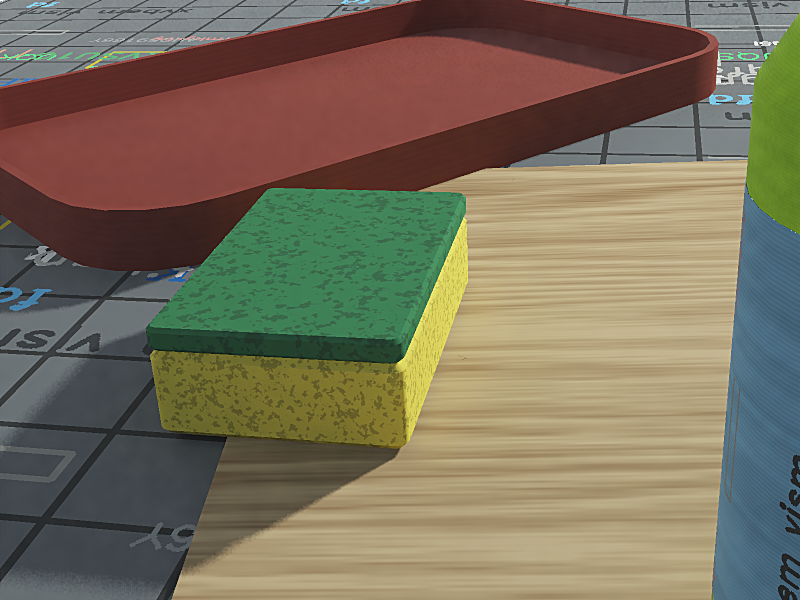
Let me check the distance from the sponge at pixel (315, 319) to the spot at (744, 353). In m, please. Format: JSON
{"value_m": 0.118}
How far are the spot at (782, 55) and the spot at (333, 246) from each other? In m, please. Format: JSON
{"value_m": 0.163}
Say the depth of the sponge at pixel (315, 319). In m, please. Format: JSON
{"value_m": 0.258}
